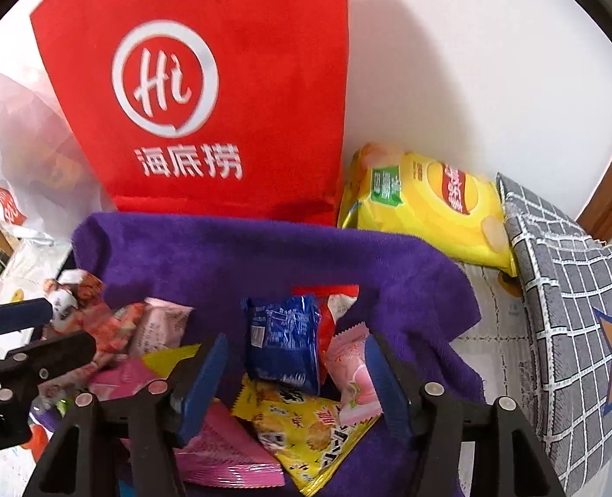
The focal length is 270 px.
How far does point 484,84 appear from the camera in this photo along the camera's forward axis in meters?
0.193

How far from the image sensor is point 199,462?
3.80 inches

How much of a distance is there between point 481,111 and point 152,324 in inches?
14.55

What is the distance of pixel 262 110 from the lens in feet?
0.452

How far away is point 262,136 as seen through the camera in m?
0.152

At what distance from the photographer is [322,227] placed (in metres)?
0.204

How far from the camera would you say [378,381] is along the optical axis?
8.8 cm

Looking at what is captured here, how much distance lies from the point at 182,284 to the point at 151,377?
0.110 meters

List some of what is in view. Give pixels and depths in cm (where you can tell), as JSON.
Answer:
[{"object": "grey checked pouch", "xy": [569, 319]}, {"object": "blue packet", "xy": [282, 340], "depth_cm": 13.5}, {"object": "pink packet", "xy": [352, 375], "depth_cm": 13.0}, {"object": "yellow biscuit packet", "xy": [304, 432]}, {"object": "purple cloth", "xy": [247, 258], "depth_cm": 22.0}, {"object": "red Haidilao bag", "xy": [204, 102], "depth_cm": 13.6}]

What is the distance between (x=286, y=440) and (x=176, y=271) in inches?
6.51

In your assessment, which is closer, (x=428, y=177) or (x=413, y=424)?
(x=413, y=424)

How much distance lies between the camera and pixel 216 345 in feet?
0.310

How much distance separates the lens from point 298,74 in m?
0.118

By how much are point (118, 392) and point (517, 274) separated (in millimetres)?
330

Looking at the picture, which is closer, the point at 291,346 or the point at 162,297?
the point at 291,346

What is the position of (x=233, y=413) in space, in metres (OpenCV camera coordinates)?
(-0.039, 0.088, 0.121)

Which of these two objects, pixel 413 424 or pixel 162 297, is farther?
pixel 162 297

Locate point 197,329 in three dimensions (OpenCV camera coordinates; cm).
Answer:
(-8.2, 6.1, 18.5)
